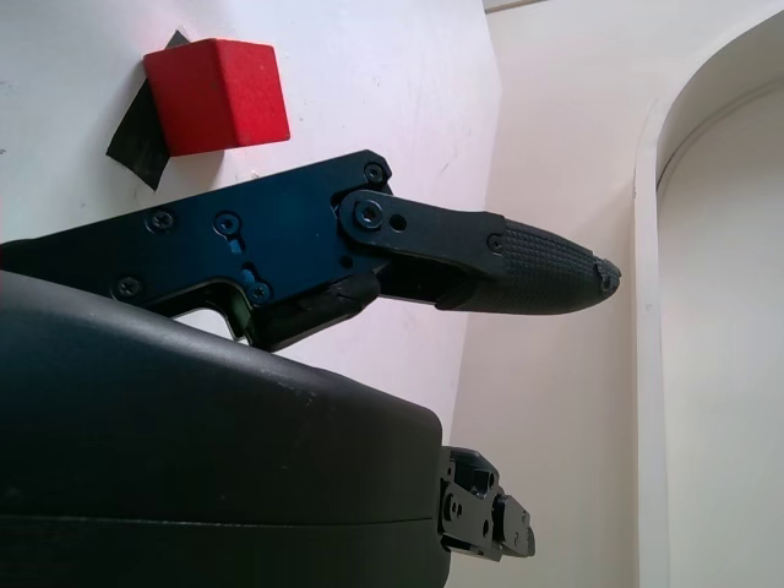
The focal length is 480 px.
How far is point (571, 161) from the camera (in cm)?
66.6
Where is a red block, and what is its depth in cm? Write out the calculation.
Position in the image: (216, 86)
Edge pixels: (156, 106), (279, 83)
Size in the image = √((279 − 156)² + (106 − 83)²) = 125 px
Physical size ≈ 6.1 cm
Depth = focal length × physical size ÷ size in the image = 480 × 6.1 ÷ 125 = 23.4 cm
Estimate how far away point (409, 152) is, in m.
0.478
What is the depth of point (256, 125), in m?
0.224
